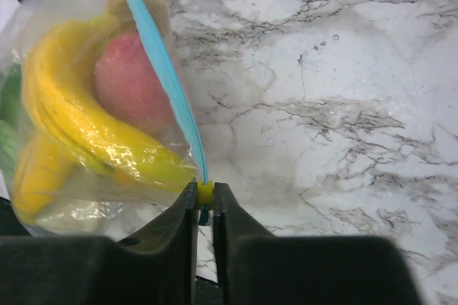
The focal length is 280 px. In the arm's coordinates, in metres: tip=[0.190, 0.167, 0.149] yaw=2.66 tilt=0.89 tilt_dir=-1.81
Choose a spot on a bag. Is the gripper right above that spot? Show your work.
Bag: at (88, 117)
Where the gripper would land: (251, 168)
Gap right in the image: about -0.083 m
Gap up in the image: about 0.042 m
Image right, in the arm's axes = (cos(yaw), sin(yaw)) = (cos(2.66), sin(2.66)) = (-0.886, 0.463)
Image up, in the arm's axes = (-sin(yaw), cos(yaw)) = (-0.463, -0.886)
Move = gap right * image right + gap up * image up = -0.083 * (-0.886, 0.463) + 0.042 * (-0.463, -0.886) = (0.054, -0.076) m
Goal = tip + move = (0.190, 0.167) + (0.054, -0.076) = (0.244, 0.091) m
Distance to move = sqrt(0.054^2 + (-0.076)^2) = 0.093 m
Lined up (within 0.02 m)? 0.093 >= 0.02, so no
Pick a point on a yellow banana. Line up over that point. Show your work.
Yellow banana: at (62, 58)
Where the gripper would land: (251, 168)
Gap right in the image: about -0.110 m
Gap up in the image: about 0.085 m
Image right, in the arm's axes = (cos(yaw), sin(yaw)) = (cos(2.66), sin(2.66)) = (-0.886, 0.463)
Image up, in the arm's axes = (-sin(yaw), cos(yaw)) = (-0.463, -0.886)
Move = gap right * image right + gap up * image up = -0.110 * (-0.886, 0.463) + 0.085 * (-0.463, -0.886) = (0.058, -0.126) m
Goal = tip + move = (0.190, 0.167) + (0.058, -0.126) = (0.248, 0.041) m
Distance to move = sqrt(0.058^2 + (-0.126)^2) = 0.139 m
Lined up before the move (within 0.02 m)? 0.139 >= 0.02, so no
